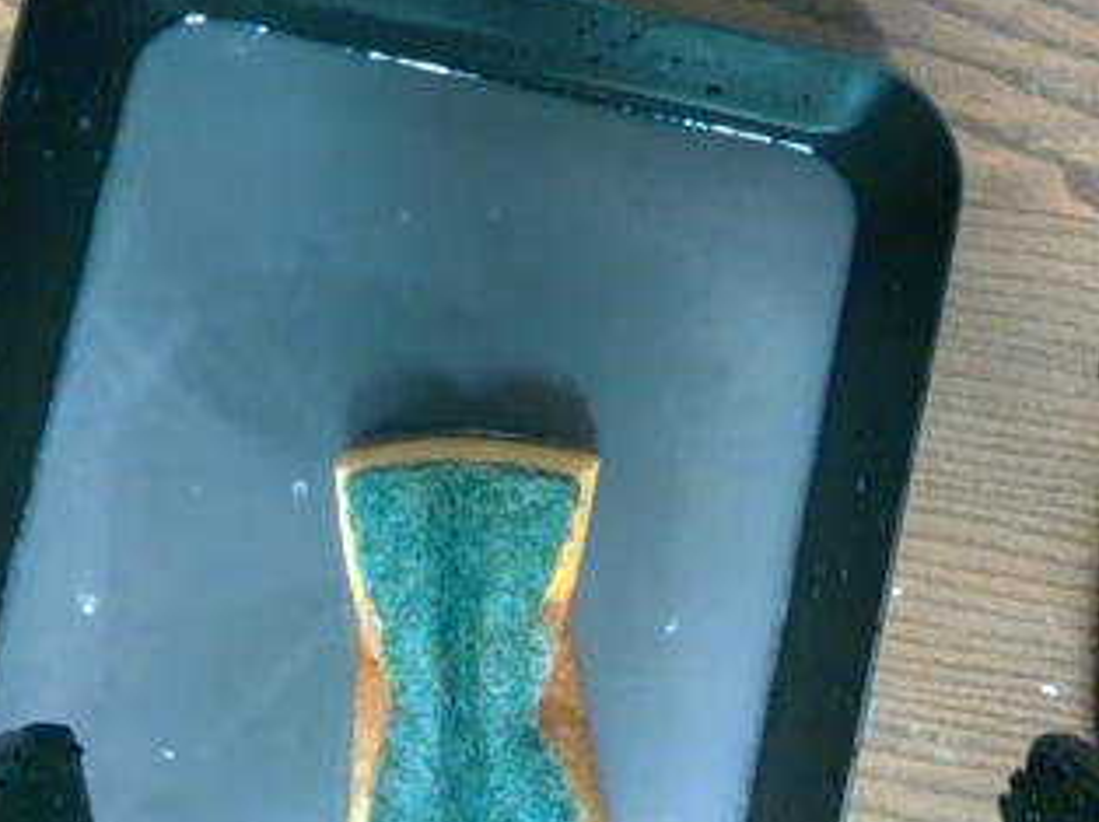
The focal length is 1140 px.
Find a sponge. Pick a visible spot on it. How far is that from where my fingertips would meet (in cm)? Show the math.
Where the fingertips would meet: pixel (537, 791), depth ≈ 9.5 cm
Sponge: pixel (477, 806), depth ≈ 22.5 cm
Ahead = object depth − fingertip depth = 22.5 − 9.5 = 13.0 cm
Right of the fingertips ≈ -1.3 cm
Down from the fingertips ≈ 4.9 cm
Distance = √(ahead² + right² + down²) = √(13.0² + (-1.3)² + 4.9²) = 14.0 cm
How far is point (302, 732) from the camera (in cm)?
25.1
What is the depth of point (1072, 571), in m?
0.265
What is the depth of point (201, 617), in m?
0.251
